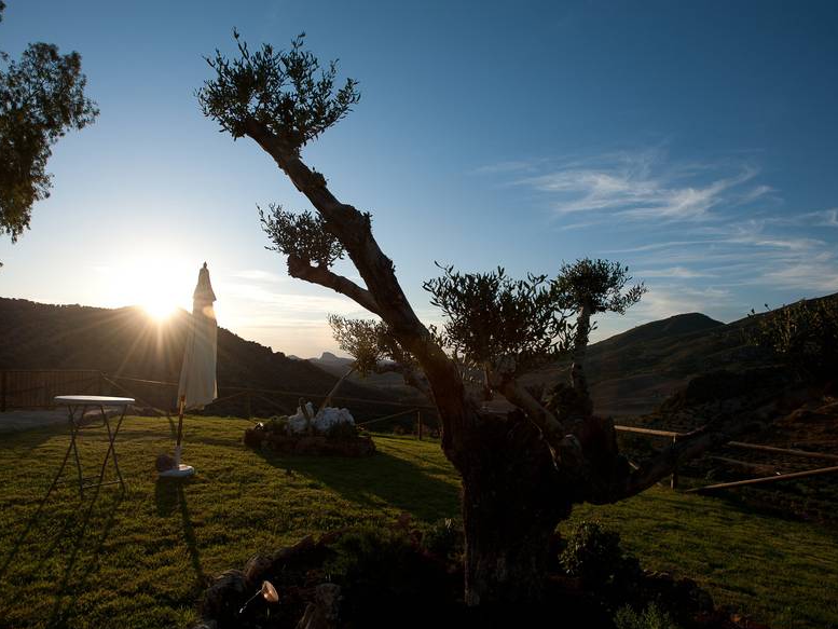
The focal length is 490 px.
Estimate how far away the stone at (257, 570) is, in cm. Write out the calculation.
Endpoints: (258, 554), (257, 582)
Real span ≈ 25.6 cm
Span in pixels = √((258 - 257)² + (582 - 554)²) = 28 px
Distance from the camera = focal length · real span / span in pixels = 490 · 25.6 / 28 = 448.0 cm
